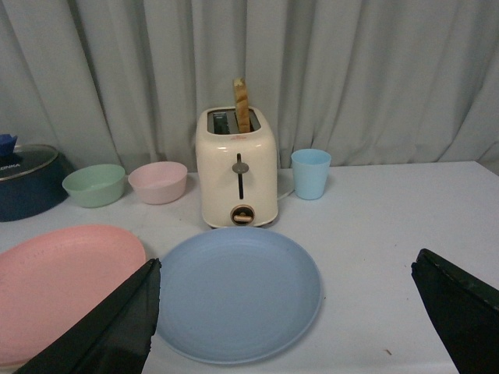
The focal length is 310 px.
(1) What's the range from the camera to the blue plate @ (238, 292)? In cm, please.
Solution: 41.4 centimetres
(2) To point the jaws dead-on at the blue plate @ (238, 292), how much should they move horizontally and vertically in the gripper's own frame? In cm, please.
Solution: left 2.4 centimetres, down 25.6 centimetres
